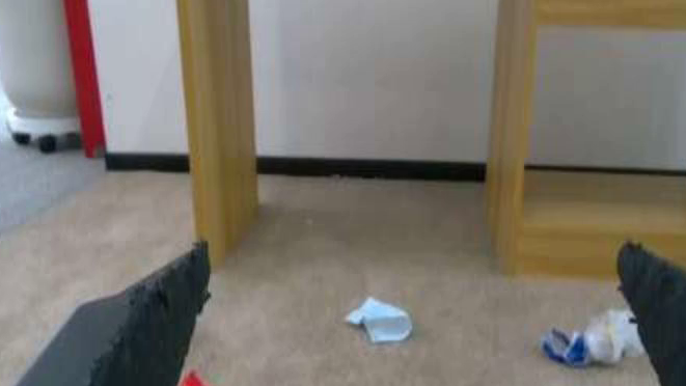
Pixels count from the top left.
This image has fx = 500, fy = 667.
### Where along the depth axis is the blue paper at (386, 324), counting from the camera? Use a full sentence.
From where the picture was taken, the blue paper at (386, 324) is about 86.5 cm away.

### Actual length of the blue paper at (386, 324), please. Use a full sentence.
The maximum extent of the blue paper at (386, 324) is roughly 9.8 cm.

